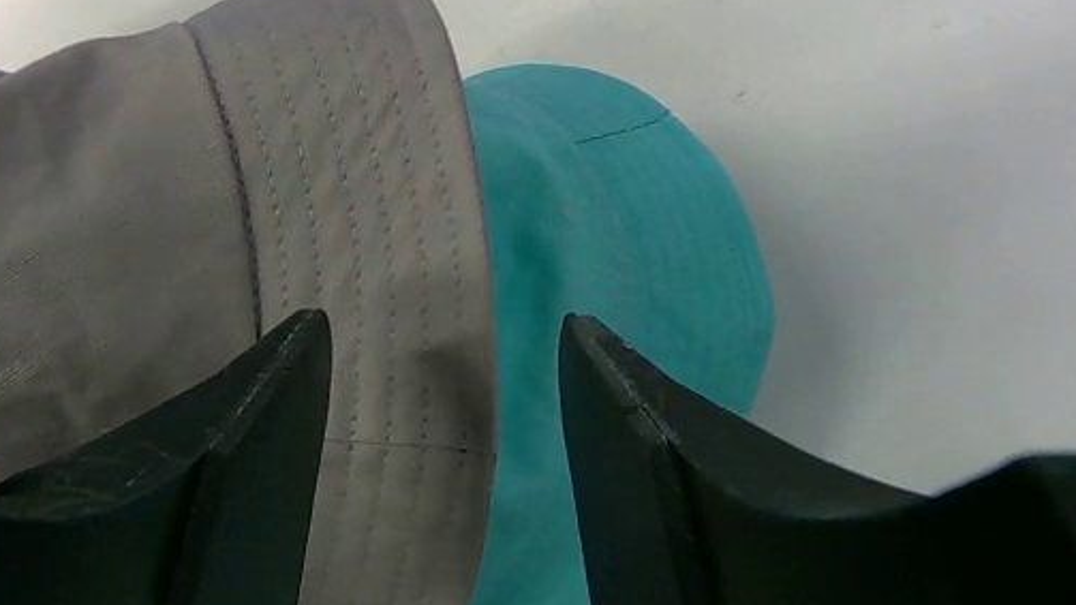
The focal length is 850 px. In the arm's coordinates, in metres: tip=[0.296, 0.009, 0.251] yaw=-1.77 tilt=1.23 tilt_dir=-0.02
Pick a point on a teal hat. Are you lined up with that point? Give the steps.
Teal hat: at (632, 246)
Going straight down, the gripper lands at: (468, 332)
Gap right in the image: about 0.011 m
Gap up in the image: about 0.040 m
Image right, in the arm's axes = (cos(yaw), sin(yaw)) = (cos(-1.77), sin(-1.77)) = (-0.198, -0.980)
Image up, in the arm's axes = (-sin(yaw), cos(yaw)) = (0.980, -0.198)
Move = gap right * image right + gap up * image up = 0.011 * (-0.198, -0.980) + 0.040 * (0.980, -0.198) = (0.037, -0.019) m
New position = tip + move = (0.296, 0.009) + (0.037, -0.019) = (0.333, -0.010) m
Distance to move = sqrt(0.037^2 + (-0.019)^2) = 0.042 m
Lined up (within 0.02 m)? 0.042 >= 0.02, so no
